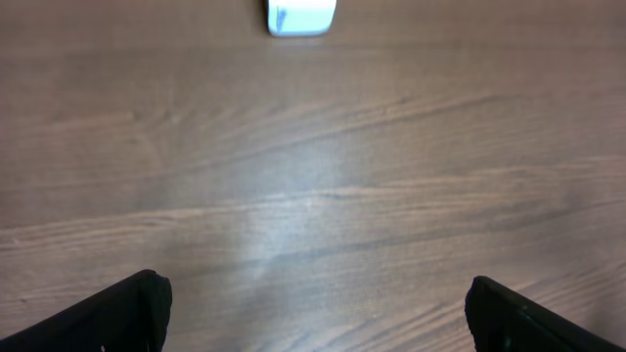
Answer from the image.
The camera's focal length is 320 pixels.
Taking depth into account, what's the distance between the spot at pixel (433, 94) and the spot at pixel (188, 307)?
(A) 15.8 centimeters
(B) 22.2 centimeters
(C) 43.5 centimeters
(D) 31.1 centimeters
(C)
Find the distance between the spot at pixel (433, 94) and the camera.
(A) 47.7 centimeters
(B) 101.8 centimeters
(A)
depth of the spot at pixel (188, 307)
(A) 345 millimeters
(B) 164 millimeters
(A)
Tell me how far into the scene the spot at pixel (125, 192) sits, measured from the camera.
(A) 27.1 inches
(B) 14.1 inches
(B)
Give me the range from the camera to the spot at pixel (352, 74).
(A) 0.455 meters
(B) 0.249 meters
(A)
